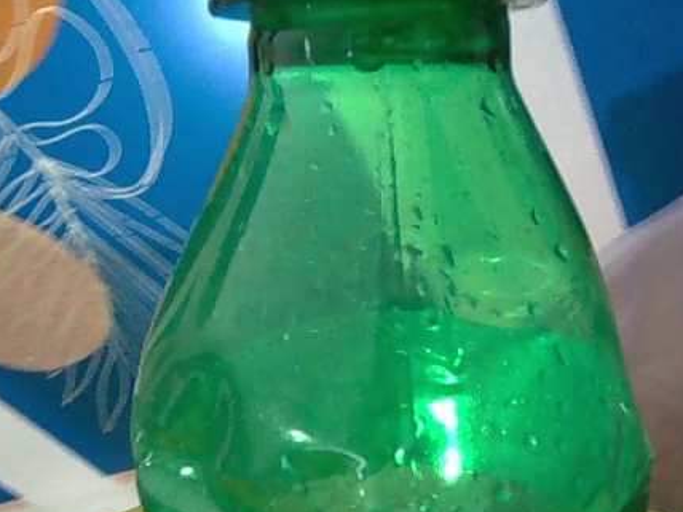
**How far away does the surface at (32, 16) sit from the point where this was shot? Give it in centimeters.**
33.6 centimeters

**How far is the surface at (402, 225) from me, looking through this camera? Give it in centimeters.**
6.8 centimeters

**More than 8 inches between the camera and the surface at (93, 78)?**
yes

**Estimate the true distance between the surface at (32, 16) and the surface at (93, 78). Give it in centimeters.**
3.8 centimeters

